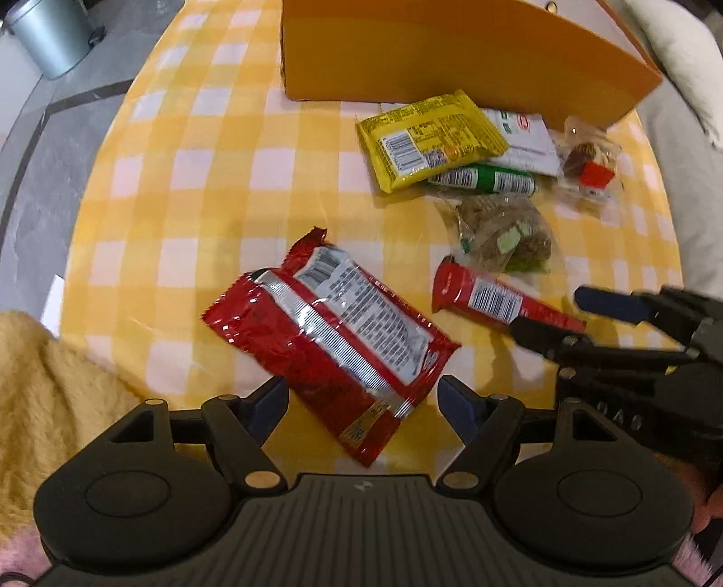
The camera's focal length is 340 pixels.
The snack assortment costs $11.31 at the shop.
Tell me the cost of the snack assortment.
$11.31
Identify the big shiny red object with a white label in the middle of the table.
It is a wrapped packet, probably a snack, with a barcode on its label.
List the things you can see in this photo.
A checkered tablecloth, several wrapped snack packets, a cardboard box, a black gripper, and part of another black robotic device.
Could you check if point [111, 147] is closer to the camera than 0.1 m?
No.
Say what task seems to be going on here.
Picking up packaged snacks from a table
